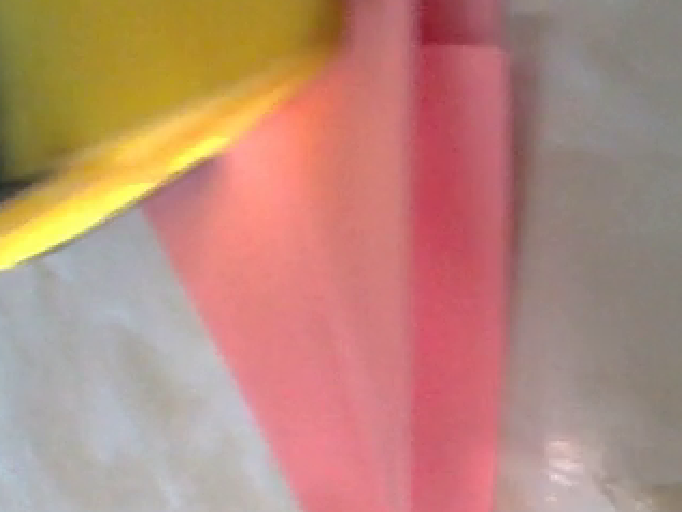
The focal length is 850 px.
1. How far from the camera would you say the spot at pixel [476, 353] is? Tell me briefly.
Approximately 10.8 cm.
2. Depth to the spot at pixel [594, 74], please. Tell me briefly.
It's roughly 9.1 cm from the lens.
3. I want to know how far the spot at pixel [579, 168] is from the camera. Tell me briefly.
9.4 cm or so.
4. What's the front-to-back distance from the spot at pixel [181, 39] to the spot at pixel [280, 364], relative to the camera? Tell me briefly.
About 5.4 cm further away.
